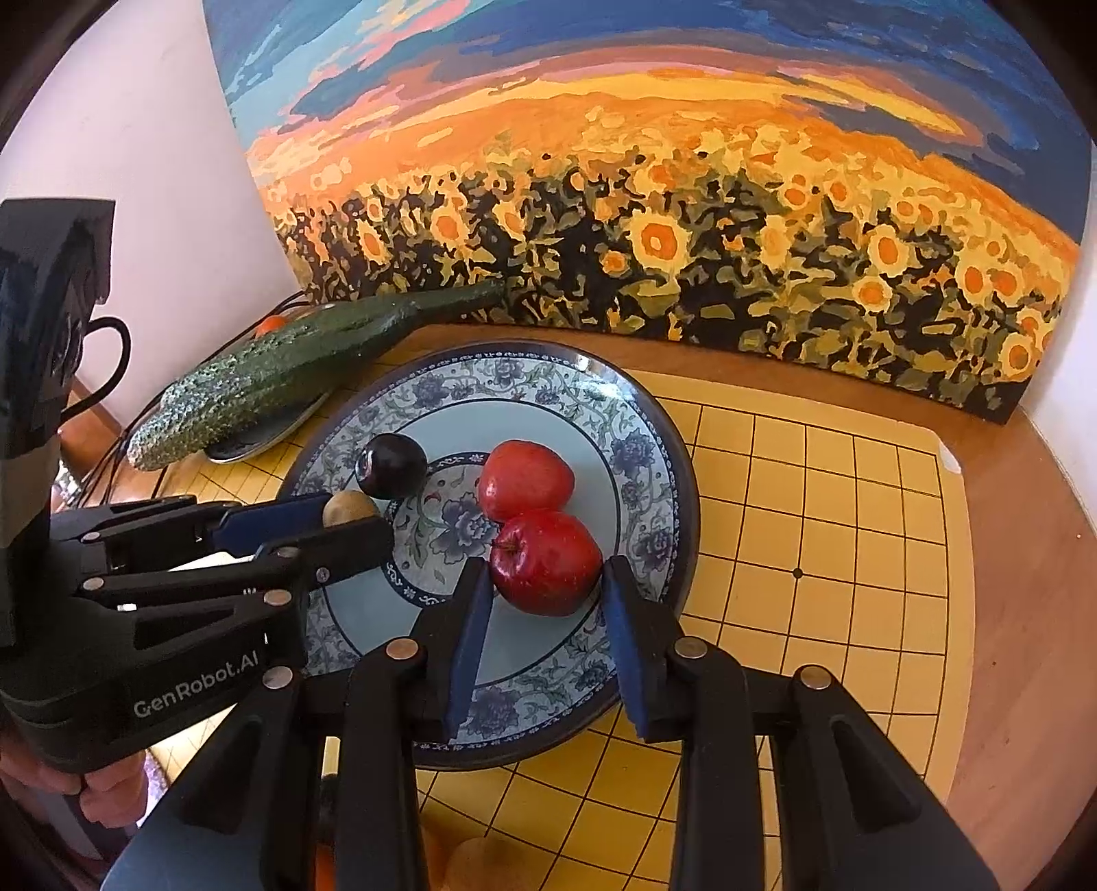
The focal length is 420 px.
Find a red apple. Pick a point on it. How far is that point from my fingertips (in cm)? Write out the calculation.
Where the fingertips would meet: pixel (553, 575), depth ~ 12.9 cm
Red apple: pixel (546, 561), depth ~ 10.5 cm
Ahead = object depth - fingertip depth = 10.5 - 12.9 = -2.4 cm
Right of the fingertips ~ -0.2 cm
Down from the fingertips ~ -1.0 cm
Total distance = sqrt(ahead**2 + right**2 + down**2) = sqrt((-2.4)**2 + (-0.2)**2 + (-1.0)**2) = 2.6 cm
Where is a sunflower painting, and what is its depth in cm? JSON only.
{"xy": [851, 187], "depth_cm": 10.5}
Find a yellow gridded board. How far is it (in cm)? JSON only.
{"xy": [836, 558], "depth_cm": 12.2}
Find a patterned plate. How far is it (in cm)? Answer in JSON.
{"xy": [546, 672], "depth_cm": 11.6}
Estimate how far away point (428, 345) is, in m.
0.241
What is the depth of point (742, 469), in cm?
15.0
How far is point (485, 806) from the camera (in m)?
0.099
